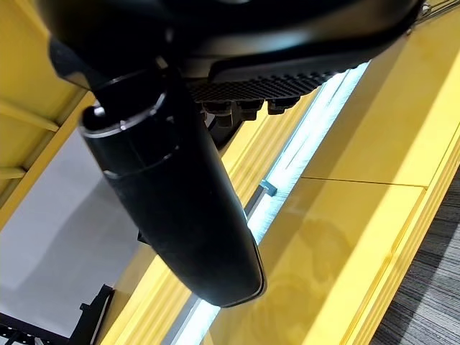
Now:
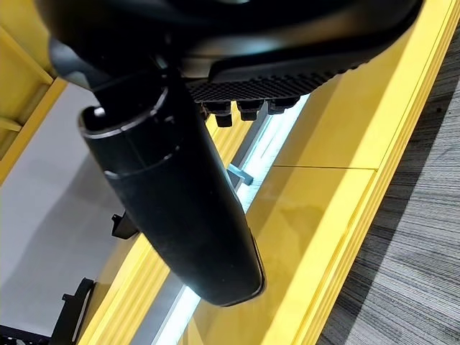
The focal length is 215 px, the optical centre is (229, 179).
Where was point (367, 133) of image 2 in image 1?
[414, 146]
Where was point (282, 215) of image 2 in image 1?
[311, 231]
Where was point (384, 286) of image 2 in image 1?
[428, 319]
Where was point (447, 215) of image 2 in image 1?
out of view
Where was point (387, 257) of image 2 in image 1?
[432, 287]
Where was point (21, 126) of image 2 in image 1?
[58, 127]
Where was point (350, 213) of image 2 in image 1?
[395, 234]
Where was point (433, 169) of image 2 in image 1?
out of view
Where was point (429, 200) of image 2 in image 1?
out of view
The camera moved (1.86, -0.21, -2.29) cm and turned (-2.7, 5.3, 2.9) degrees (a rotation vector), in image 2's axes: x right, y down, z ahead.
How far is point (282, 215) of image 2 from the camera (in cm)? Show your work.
Match in image 1: (311, 231)
Lens distortion: small
Without the rotation = (311, 231) rotated by (2.7, -5.3, -2.9) degrees = (290, 215)
Disparity in x = 290 - 282 = 8 px, too small to triangulate
Depth by eye ≈ 61.8 cm
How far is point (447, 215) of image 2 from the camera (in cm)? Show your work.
Match in image 1: out of view, so can't triangulate
Depth by eye ≈ 53.9 cm
